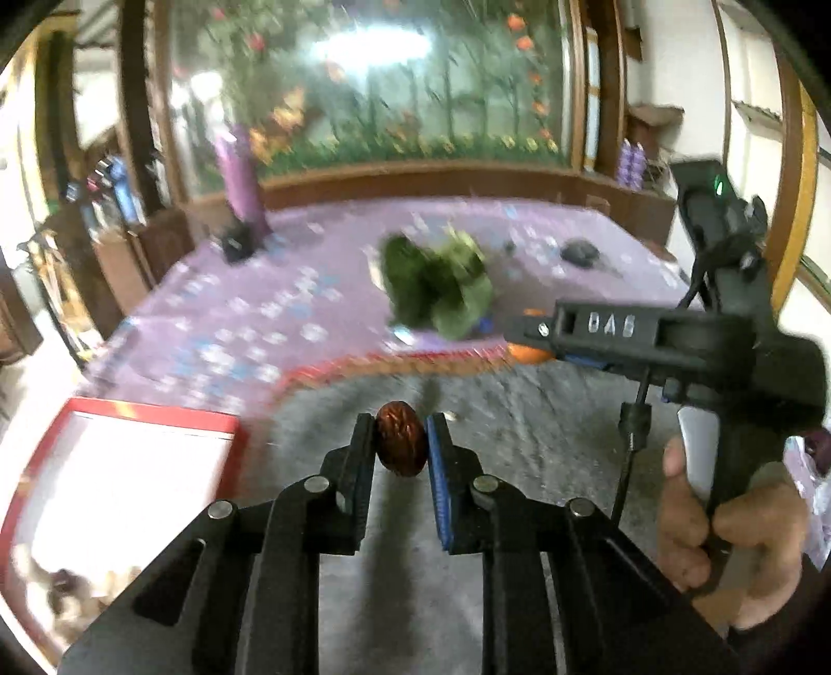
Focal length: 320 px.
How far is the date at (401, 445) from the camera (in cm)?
12.3
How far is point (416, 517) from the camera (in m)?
0.17
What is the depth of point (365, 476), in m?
0.09
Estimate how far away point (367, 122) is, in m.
1.09
